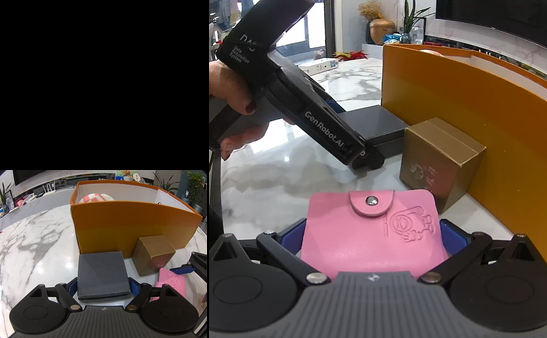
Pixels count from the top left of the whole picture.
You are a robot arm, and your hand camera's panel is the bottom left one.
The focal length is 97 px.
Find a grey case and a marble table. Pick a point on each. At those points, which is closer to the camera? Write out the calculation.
Grey case: pixel (102, 274), depth ≈ 12.4 cm
Marble table: pixel (39, 242), depth ≈ 22.4 cm
Comparison: 12.4 < 22.4
Closer to the camera: grey case
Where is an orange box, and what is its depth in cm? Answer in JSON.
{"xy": [129, 226], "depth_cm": 12.8}
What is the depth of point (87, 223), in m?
0.113
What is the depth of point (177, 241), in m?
0.181
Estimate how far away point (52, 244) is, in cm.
21.7
